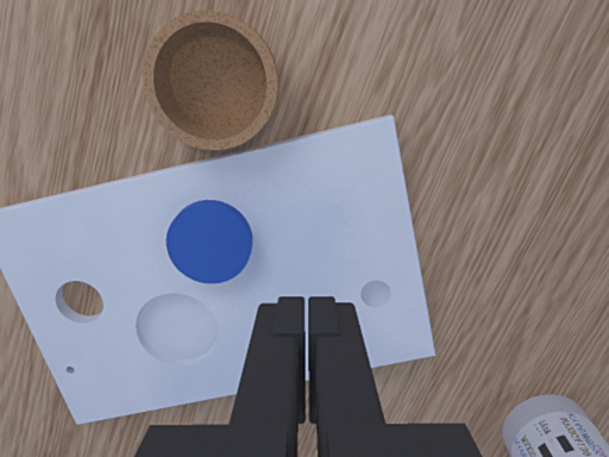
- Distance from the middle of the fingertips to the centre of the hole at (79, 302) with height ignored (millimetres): 134
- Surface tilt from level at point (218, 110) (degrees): 0
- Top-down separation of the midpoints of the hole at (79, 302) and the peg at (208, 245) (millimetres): 83
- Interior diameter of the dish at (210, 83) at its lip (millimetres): 49
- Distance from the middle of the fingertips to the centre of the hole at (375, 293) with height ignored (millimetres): 57
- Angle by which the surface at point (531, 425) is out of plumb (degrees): 1
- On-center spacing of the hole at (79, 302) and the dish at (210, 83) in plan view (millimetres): 141
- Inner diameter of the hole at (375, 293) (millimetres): 16
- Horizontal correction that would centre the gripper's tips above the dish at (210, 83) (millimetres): 78
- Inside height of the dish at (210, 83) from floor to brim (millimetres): 23
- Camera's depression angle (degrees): 70
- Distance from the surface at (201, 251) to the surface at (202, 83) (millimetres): 81
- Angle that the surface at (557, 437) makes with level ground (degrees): 90
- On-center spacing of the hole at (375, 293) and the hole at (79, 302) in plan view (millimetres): 160
